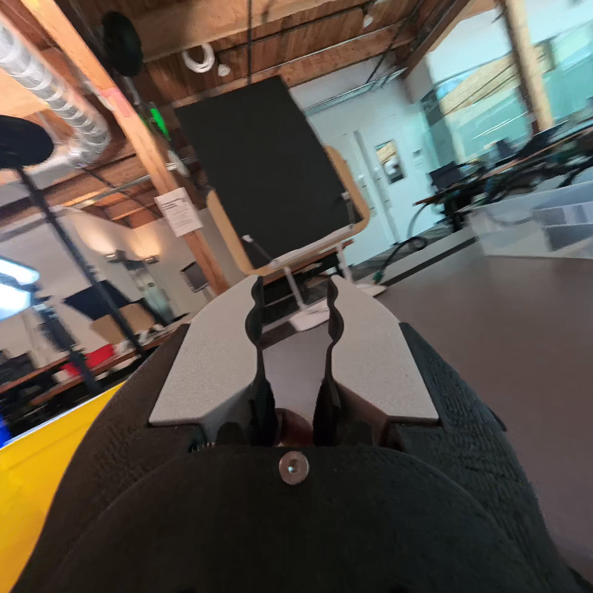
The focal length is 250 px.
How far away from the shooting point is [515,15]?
3.098 metres

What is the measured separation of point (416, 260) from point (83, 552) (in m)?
0.760

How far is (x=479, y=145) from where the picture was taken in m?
4.510

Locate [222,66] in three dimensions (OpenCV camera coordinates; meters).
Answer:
(-0.932, -2.881, 3.122)

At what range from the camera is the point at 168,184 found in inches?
100.97

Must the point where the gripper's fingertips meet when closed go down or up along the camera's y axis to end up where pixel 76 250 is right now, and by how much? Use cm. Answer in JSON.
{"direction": "up", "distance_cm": 23.1}

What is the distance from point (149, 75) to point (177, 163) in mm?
979

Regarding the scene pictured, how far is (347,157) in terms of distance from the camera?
4.828 meters

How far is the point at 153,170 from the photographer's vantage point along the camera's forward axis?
2.516 meters

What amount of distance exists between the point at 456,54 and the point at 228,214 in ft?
20.525

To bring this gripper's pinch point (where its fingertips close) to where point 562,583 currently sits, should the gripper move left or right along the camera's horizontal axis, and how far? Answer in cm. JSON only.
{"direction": "right", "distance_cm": 4.3}

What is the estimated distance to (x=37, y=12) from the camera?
62.55 inches

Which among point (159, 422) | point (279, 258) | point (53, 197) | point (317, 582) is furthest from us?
point (53, 197)

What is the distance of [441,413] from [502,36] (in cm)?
711.7

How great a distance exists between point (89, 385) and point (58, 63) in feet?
10.821

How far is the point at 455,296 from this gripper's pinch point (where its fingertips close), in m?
0.350

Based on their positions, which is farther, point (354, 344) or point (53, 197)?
point (53, 197)

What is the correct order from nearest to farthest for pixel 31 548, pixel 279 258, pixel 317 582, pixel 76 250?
pixel 317 582
pixel 31 548
pixel 279 258
pixel 76 250

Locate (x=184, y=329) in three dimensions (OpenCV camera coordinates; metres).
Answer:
(-0.040, 0.012, 0.090)

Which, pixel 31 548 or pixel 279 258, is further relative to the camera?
pixel 279 258

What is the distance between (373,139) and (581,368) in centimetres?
579.8

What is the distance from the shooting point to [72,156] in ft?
8.577

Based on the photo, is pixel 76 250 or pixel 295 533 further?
pixel 76 250

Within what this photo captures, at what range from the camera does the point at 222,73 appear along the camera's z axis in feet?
10.419

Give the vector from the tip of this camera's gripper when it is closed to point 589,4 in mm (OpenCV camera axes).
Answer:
(4812, -4782, 3939)

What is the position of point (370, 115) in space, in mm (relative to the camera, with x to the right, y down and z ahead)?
(1436, -3496, 4810)

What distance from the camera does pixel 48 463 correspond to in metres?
0.303
